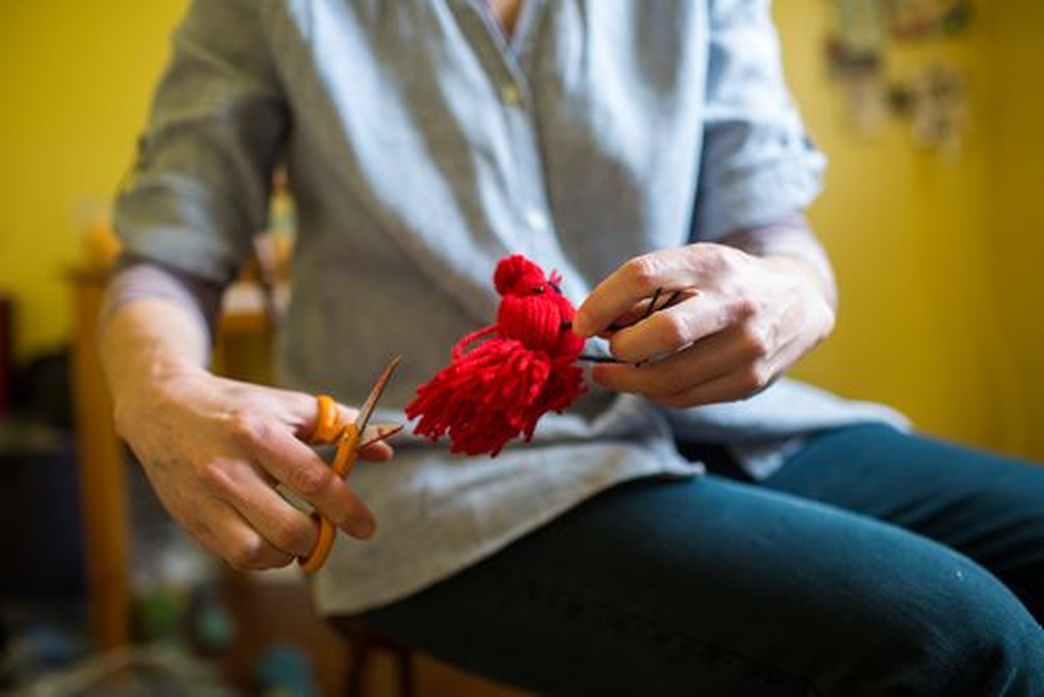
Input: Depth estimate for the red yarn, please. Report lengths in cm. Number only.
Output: 63.2
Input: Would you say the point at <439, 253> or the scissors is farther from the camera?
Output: point at <439, 253>
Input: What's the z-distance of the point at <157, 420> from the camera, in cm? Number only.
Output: 71.1
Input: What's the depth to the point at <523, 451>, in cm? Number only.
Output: 81.1
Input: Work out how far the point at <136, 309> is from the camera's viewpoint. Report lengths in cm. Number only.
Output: 81.2
